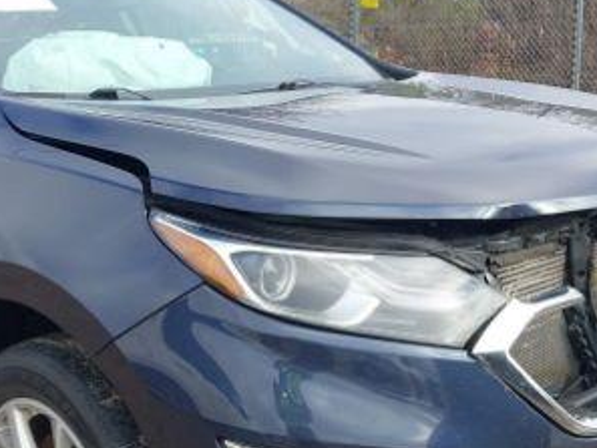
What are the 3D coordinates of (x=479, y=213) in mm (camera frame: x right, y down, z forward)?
(329, -17, 2030)

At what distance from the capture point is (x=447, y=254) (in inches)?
81.1

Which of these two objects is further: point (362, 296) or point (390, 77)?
point (390, 77)

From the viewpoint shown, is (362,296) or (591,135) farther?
(591,135)

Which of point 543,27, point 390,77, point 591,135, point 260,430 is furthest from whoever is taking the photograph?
point 543,27

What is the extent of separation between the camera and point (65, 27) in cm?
309

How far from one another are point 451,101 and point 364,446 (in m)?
1.17

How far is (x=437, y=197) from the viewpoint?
203 centimetres

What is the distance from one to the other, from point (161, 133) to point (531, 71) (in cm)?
981

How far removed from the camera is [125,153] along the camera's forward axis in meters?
2.24

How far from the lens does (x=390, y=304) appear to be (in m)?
2.01

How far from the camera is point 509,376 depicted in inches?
78.8

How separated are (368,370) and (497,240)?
0.38 meters

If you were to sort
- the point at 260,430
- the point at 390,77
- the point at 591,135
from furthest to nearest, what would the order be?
the point at 390,77, the point at 591,135, the point at 260,430

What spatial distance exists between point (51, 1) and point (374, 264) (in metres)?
1.59

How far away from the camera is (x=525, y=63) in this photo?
11625mm

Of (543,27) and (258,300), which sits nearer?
(258,300)

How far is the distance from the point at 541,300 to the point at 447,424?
35cm

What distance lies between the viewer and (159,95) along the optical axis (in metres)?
2.86

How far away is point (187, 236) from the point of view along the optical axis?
6.80 ft

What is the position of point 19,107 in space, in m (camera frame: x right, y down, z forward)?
(-0.65, -0.27, 2.49)

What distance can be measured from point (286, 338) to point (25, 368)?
2.30 feet

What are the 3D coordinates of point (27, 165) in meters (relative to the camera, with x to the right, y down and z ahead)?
(-0.61, -0.13, 2.40)
